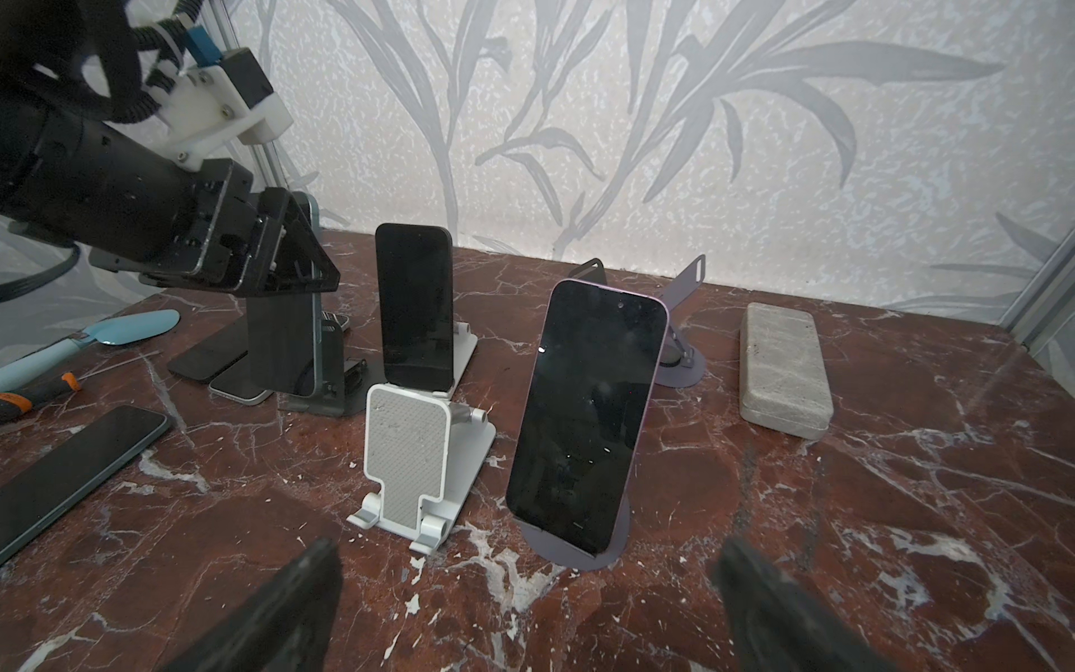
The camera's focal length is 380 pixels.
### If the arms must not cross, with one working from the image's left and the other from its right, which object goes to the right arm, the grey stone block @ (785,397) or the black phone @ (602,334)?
the grey stone block

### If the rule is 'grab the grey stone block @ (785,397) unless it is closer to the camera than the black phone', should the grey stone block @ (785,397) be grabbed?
yes

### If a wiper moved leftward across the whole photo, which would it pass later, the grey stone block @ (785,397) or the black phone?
the black phone

